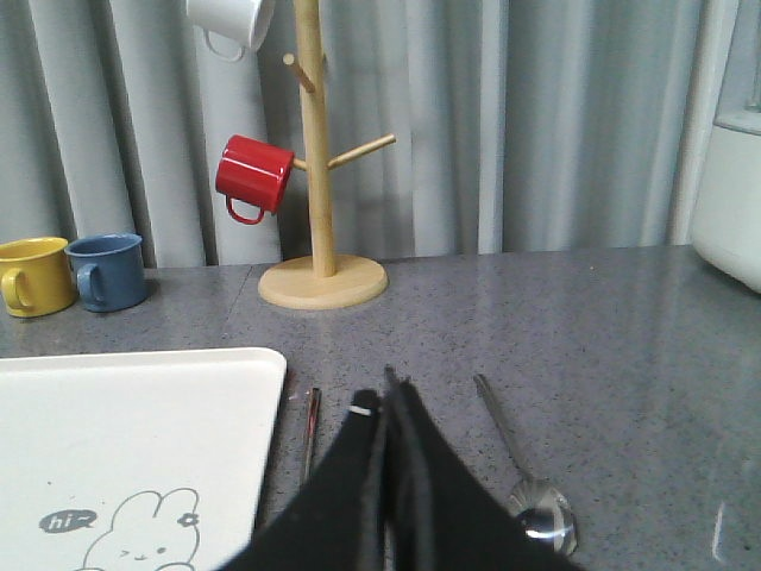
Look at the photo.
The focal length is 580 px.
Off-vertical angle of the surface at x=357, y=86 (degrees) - 0°
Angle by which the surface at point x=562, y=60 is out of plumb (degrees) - 1°
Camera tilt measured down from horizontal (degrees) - 22°
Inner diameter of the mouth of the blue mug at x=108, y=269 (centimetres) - 6.0 centimetres
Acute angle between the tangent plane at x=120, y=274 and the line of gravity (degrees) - 3°
